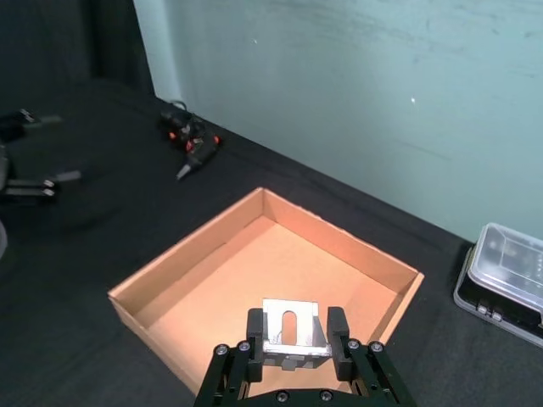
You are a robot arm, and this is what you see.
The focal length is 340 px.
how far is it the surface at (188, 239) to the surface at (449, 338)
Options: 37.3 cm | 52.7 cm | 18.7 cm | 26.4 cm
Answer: 26.4 cm
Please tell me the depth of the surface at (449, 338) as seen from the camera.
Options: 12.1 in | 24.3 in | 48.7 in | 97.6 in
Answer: 12.1 in
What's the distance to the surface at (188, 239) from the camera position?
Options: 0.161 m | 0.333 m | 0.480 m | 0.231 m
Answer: 0.333 m
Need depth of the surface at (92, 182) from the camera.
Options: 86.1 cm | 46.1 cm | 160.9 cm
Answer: 46.1 cm
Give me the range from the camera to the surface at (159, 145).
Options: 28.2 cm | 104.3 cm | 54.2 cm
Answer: 54.2 cm
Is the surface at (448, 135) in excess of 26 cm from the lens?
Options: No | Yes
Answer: Yes
